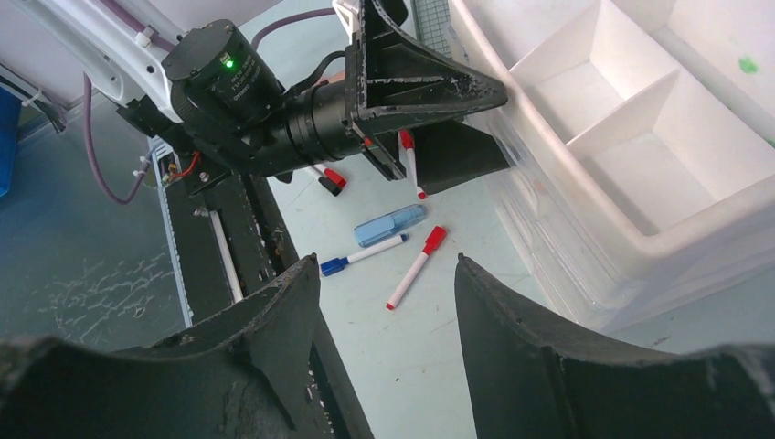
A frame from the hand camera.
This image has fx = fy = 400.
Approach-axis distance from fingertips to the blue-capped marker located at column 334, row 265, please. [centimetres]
16.3

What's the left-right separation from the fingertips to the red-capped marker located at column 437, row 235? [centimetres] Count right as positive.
+5.3

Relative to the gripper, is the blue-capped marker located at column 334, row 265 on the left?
yes

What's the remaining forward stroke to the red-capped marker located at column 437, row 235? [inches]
7.0

